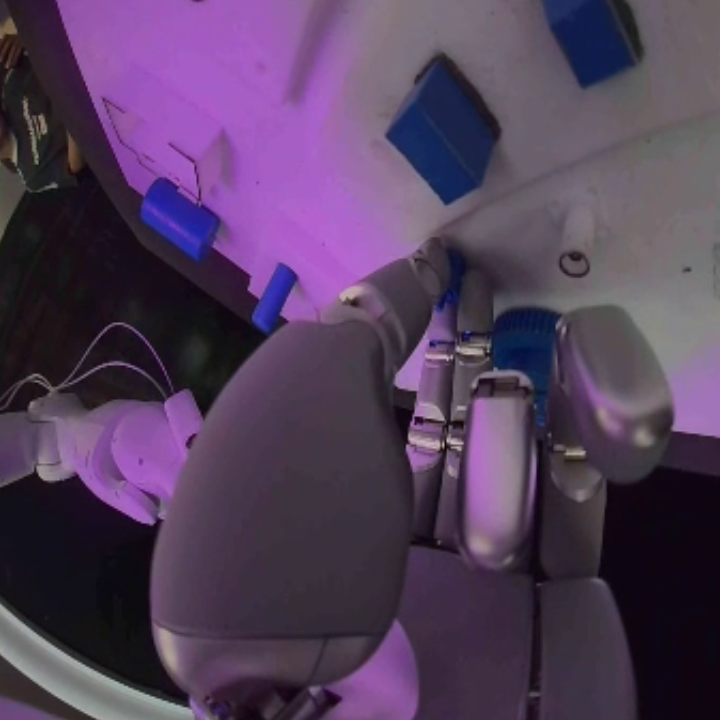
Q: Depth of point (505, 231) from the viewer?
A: I'd say 3.6 inches.
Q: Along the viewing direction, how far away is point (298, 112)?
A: Looks like 3.6 inches.
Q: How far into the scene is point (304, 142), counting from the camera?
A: About 4.1 inches from the camera.
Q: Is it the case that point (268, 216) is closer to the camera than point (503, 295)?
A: No
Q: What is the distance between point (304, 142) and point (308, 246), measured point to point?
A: 2.5 inches or so.
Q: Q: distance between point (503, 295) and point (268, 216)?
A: Around 5.5 inches, point to point.
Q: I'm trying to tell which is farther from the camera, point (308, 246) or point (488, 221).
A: Point (308, 246), I'd say.
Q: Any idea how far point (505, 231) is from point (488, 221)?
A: It's about 0.3 inches.
